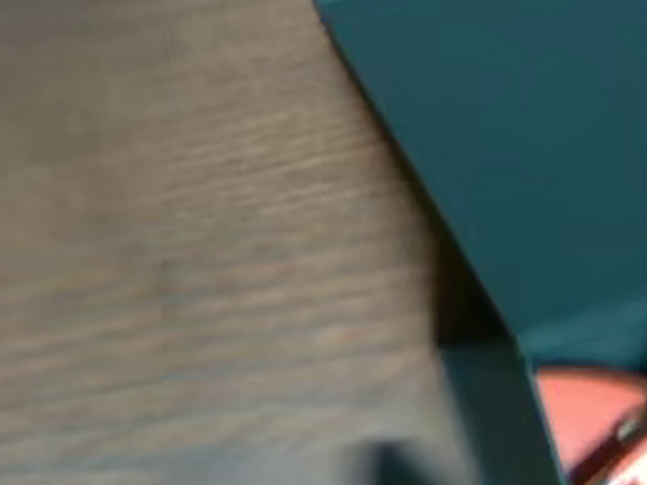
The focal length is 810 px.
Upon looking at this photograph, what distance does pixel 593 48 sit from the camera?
1.240 ft

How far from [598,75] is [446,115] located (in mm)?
72

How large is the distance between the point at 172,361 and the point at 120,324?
0.027 m

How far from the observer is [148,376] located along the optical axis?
34.0 cm

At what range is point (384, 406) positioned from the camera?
0.364 m

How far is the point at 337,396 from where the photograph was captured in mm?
360

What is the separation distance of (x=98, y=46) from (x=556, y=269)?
211 mm

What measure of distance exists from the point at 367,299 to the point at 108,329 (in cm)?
11.4

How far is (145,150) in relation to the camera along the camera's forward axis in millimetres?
351

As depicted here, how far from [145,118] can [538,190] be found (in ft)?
0.540

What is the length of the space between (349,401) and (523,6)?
196 millimetres

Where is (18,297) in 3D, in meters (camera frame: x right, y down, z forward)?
(-0.129, 0.024, 0.329)

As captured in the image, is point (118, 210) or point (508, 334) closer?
point (508, 334)

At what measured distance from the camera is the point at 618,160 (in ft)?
1.119

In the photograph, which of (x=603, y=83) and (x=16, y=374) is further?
(x=603, y=83)

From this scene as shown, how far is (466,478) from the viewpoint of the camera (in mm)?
369

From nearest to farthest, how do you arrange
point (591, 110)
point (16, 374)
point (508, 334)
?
point (508, 334) → point (16, 374) → point (591, 110)

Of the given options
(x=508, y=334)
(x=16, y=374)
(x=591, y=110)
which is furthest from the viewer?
(x=591, y=110)

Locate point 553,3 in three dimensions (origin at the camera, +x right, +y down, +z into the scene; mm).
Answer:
(104, -111, 392)

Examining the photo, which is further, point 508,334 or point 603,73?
point 603,73

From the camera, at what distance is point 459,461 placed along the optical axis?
369 millimetres

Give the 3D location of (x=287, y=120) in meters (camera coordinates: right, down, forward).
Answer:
(-0.017, -0.055, 0.368)

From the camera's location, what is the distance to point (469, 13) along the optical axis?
38.2cm
